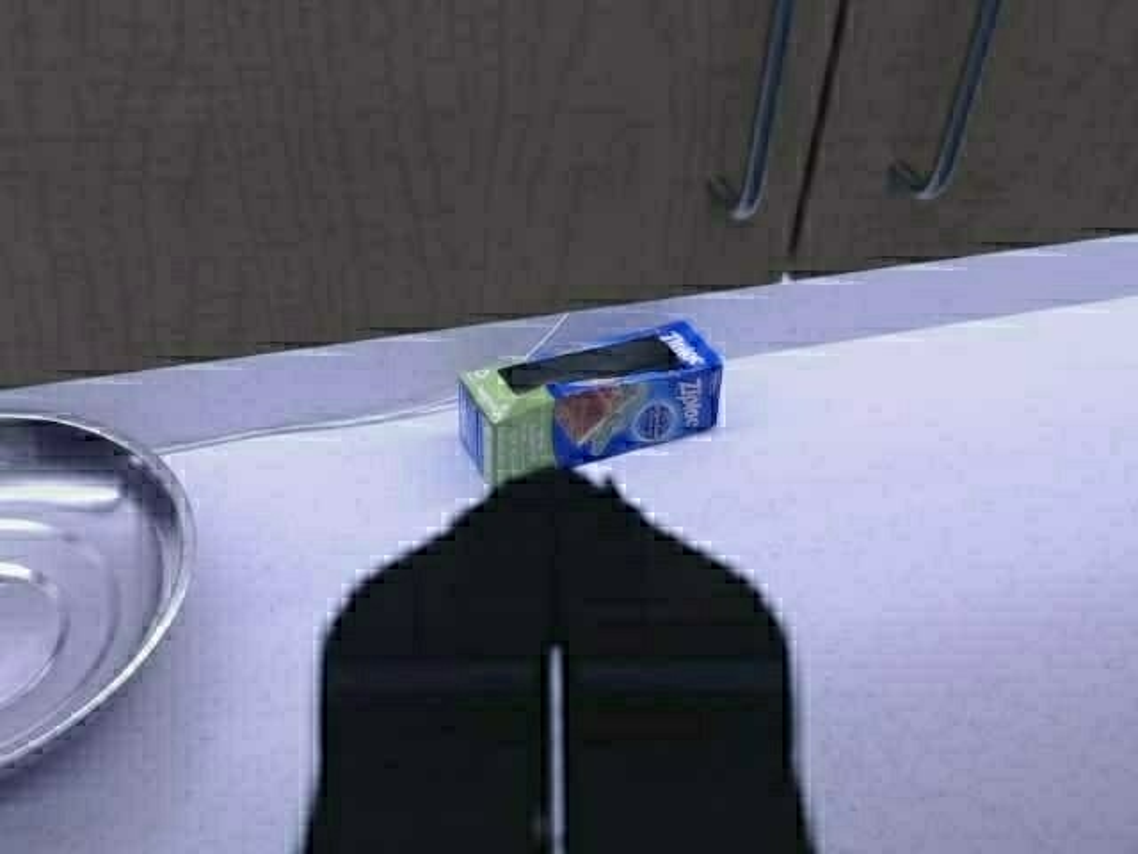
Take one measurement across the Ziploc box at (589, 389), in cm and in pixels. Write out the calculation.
True span ~ 7.3 cm
Opposite edges: (579, 348), (605, 456)
Apparent span = sqrt((605 - 579)**2 + (456 - 348)**2) = 111 px
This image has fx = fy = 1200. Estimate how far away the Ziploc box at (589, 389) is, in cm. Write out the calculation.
Distance = focal length * true span / apparent span = 1200 * 7.3 / 111 = 78.9 cm
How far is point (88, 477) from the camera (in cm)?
69.0
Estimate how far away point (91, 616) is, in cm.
66.9
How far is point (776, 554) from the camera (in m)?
0.756
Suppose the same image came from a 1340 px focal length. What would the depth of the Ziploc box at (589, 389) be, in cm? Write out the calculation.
Distance = focal length * true span / apparent span = 1340 * 7.3 / 111 = 88.1 cm
